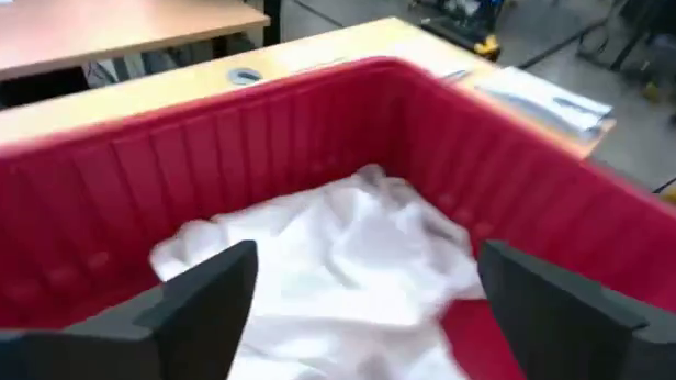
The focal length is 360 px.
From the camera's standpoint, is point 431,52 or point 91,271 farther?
point 431,52

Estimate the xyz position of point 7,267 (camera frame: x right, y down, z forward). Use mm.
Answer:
(-278, 65, 293)

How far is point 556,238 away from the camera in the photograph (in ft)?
1.200

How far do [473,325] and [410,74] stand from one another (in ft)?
0.980

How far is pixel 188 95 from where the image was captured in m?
0.758

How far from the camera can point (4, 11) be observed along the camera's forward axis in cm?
97.4

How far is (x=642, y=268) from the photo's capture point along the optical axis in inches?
12.37

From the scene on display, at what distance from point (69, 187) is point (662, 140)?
139.38 inches

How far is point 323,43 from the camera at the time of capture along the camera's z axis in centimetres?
100.7

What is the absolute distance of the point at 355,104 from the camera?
457 mm

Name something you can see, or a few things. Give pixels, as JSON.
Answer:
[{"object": "white button-front shirt", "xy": [345, 249]}]

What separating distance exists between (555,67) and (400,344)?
3802 millimetres

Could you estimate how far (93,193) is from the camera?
1.028 ft

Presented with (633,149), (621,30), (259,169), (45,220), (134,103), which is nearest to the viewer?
(45,220)

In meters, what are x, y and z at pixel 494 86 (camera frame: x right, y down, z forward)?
(0.400, -0.266, 0.908)

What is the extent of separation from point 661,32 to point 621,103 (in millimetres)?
988

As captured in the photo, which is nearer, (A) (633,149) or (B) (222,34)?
(B) (222,34)

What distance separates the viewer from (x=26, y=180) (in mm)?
274
